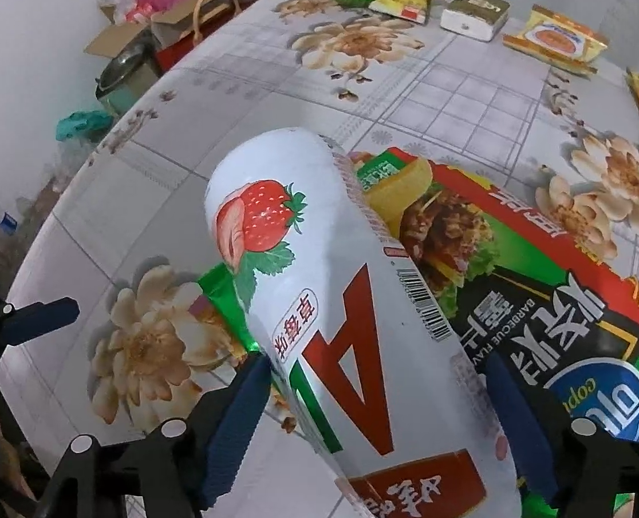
Query: What's the depth of the spot at pixel (173, 441) in this frame?
Result: About 67 millimetres.
Query: Depth to the spot at pixel (394, 459), please.
Result: About 74 millimetres.
Query: between the spot at pixel (342, 71) and the spot at pixel (507, 481) which is further from camera
Result: The spot at pixel (342, 71).
Query: Which is closer: the spot at pixel (255, 40), the spot at pixel (241, 206)?
Result: The spot at pixel (241, 206).
Query: Distance of the spot at pixel (134, 329) from the lens?
Result: About 163 millimetres.
